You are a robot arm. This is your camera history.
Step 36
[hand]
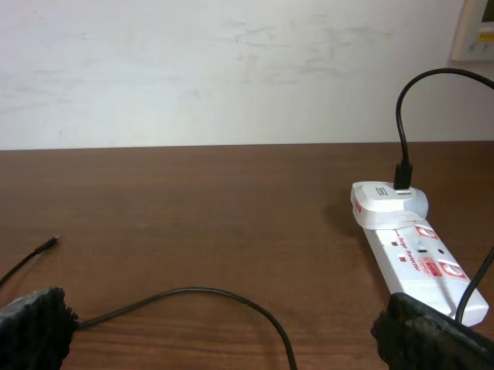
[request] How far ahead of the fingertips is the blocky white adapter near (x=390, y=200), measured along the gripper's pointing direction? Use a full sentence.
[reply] The fingertips would draw level with the blocky white adapter near (x=390, y=200) after a forward move of 9.1 in.
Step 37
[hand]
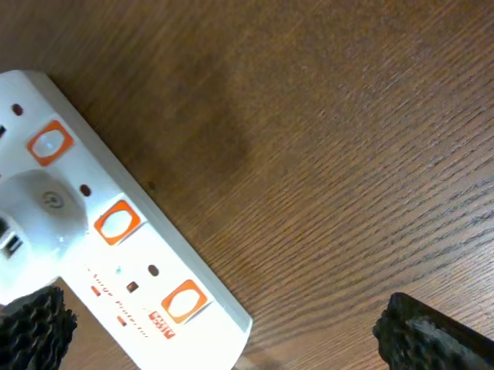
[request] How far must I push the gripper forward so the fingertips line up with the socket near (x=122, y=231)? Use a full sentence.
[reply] Ignoring sideways offset, the socket near (x=122, y=231) is ahead of the fingertips along the tool axis by 3.2 in.
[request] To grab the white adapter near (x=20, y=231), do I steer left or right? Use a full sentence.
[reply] In the photo, the white adapter near (x=20, y=231) is found to the left of the gripper.
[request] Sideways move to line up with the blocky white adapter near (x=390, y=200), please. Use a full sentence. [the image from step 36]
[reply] The lateral move that lines the hand up with the blocky white adapter near (x=390, y=200) is 6.5 in right.
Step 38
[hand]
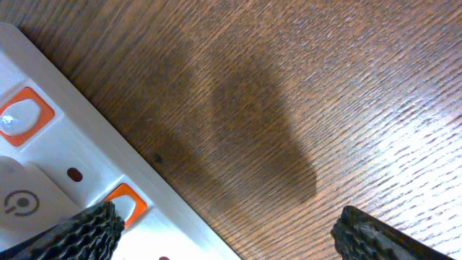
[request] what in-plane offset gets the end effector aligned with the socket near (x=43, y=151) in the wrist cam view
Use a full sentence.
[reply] Before approaching the socket near (x=43, y=151), the arm must first move 3.1 in left and 0.8 in up.
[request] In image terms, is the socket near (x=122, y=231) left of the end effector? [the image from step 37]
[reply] yes
